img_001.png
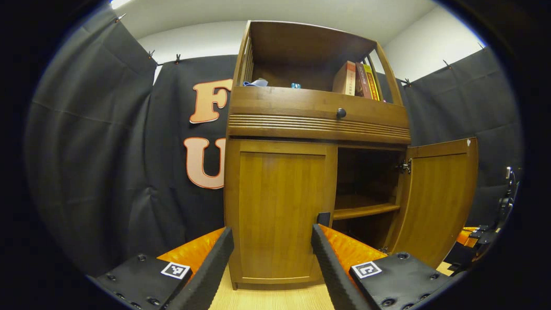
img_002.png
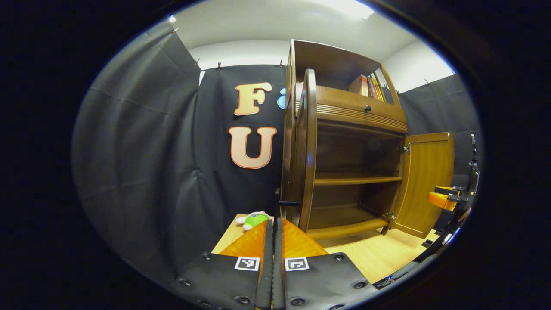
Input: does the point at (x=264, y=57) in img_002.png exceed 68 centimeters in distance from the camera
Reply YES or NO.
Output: YES.
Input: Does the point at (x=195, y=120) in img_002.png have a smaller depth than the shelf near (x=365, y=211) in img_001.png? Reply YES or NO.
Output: NO.
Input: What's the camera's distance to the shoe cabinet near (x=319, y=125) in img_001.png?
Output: 40.1 centimeters.
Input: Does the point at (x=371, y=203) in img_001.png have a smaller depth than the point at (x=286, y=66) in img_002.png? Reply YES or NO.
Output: YES.
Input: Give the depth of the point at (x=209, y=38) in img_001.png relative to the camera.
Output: 113.7 centimeters.
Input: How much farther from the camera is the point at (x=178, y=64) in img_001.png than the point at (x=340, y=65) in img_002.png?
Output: 26.7 centimeters.
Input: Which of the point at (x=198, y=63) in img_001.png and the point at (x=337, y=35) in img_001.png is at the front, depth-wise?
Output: The point at (x=337, y=35) in img_001.png.
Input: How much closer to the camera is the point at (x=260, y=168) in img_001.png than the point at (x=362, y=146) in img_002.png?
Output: 37.1 centimeters.
